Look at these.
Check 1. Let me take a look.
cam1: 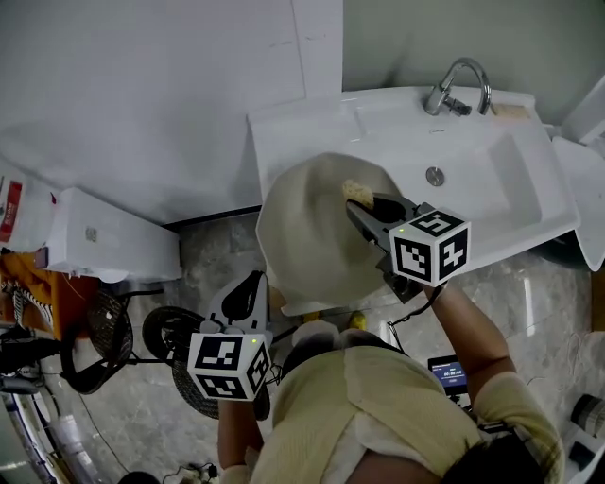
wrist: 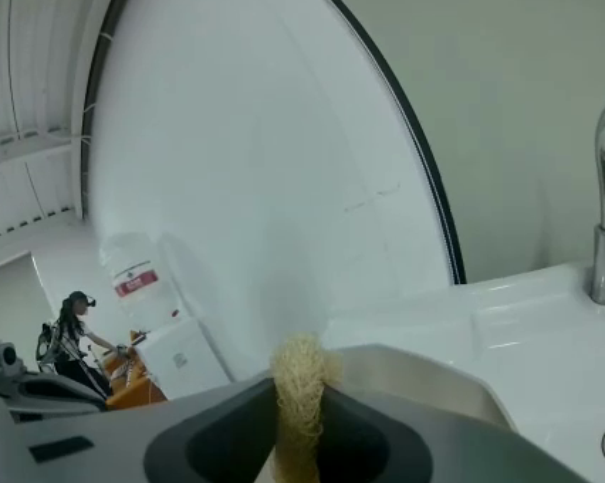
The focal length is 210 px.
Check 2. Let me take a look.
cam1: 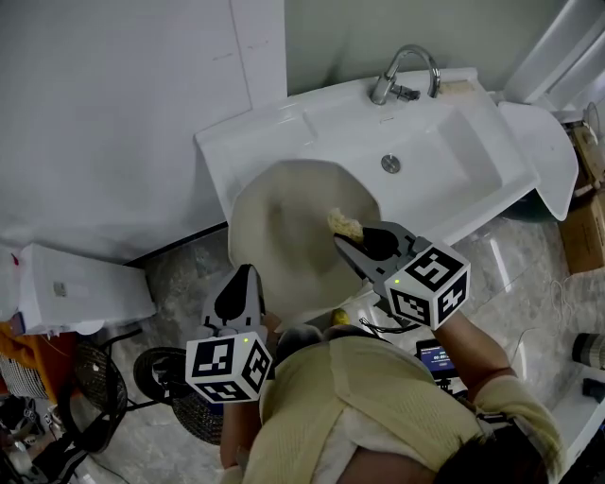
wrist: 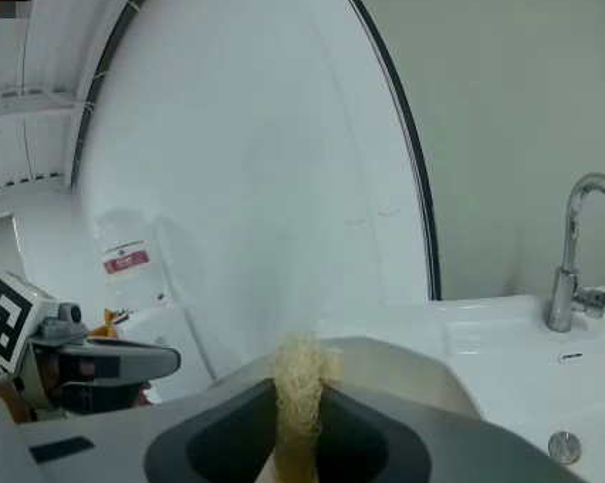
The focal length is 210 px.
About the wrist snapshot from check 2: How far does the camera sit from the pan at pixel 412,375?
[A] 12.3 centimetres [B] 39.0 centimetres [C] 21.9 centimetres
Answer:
[C] 21.9 centimetres
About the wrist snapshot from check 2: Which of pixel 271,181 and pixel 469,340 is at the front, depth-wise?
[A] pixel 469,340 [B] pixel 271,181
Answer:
[A] pixel 469,340
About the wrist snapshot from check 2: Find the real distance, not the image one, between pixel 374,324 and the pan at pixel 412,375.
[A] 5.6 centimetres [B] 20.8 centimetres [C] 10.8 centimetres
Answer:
[B] 20.8 centimetres
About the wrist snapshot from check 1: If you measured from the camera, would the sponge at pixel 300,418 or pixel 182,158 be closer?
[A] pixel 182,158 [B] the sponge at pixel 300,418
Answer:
[B] the sponge at pixel 300,418
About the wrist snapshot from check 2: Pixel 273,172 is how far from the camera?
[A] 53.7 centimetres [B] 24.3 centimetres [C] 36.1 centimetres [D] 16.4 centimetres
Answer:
[A] 53.7 centimetres
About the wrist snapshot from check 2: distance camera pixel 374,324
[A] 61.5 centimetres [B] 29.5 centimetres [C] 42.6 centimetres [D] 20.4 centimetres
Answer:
[C] 42.6 centimetres
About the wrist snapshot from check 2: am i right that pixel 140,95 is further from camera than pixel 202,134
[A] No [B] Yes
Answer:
[B] Yes
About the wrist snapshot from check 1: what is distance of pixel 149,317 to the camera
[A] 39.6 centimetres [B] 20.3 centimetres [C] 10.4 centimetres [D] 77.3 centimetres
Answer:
[D] 77.3 centimetres
